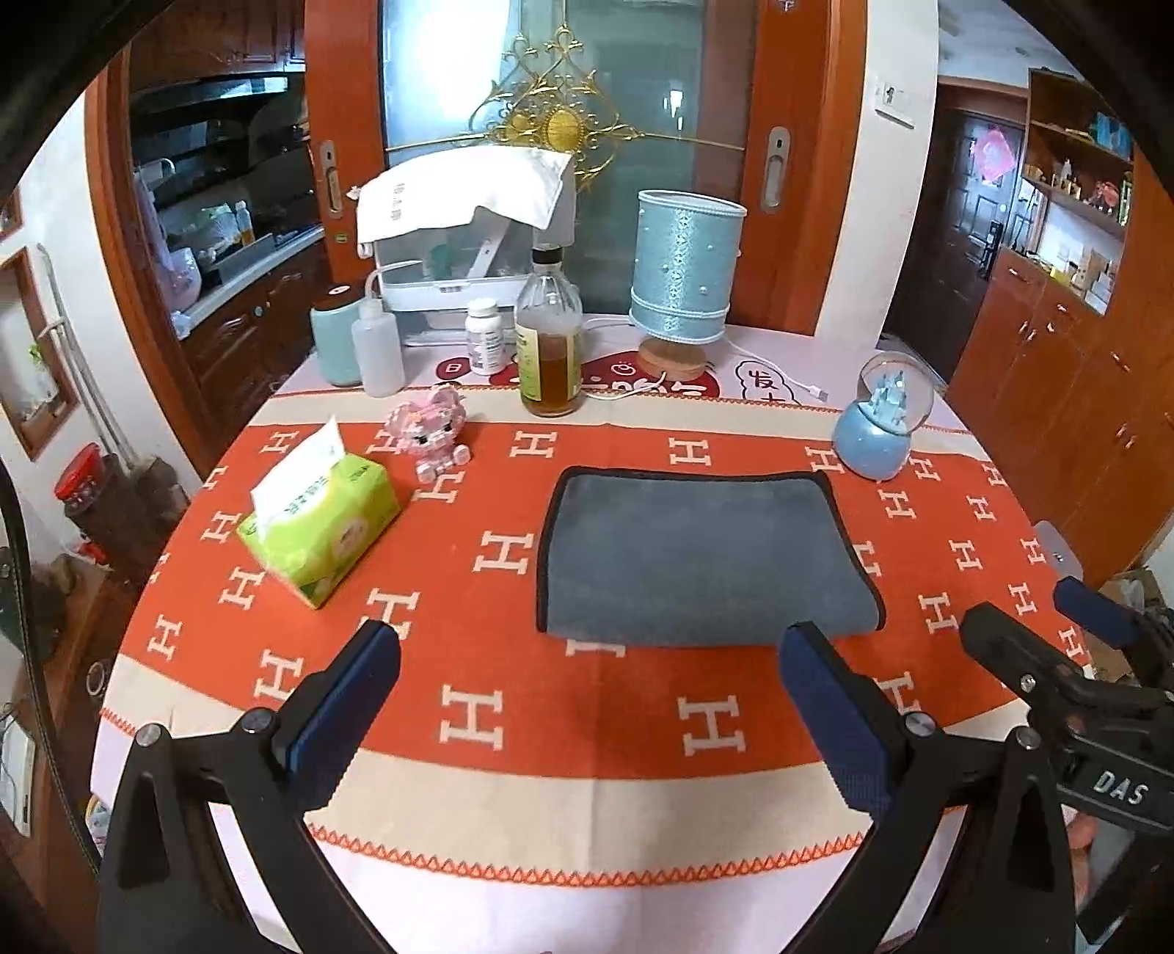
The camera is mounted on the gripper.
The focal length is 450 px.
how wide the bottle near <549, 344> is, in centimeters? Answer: 7.1 cm
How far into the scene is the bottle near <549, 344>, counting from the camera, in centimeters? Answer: 45.9 cm
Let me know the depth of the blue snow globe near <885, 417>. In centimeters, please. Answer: 43.2 cm
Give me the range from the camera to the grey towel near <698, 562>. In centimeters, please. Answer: 38.0 cm
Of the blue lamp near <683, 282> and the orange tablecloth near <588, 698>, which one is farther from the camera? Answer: the blue lamp
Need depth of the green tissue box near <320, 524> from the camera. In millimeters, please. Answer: 329 mm
